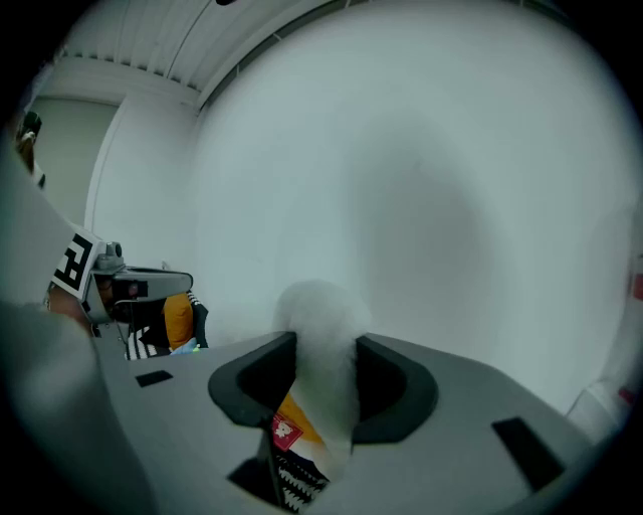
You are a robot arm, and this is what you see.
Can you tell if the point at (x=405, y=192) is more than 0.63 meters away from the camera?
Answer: no
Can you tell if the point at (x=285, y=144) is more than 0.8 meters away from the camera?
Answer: no
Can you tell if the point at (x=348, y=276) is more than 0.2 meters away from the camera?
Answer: yes
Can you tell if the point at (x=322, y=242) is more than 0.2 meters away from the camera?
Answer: yes
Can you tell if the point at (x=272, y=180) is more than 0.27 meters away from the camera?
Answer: yes
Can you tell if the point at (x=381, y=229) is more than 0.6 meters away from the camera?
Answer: no
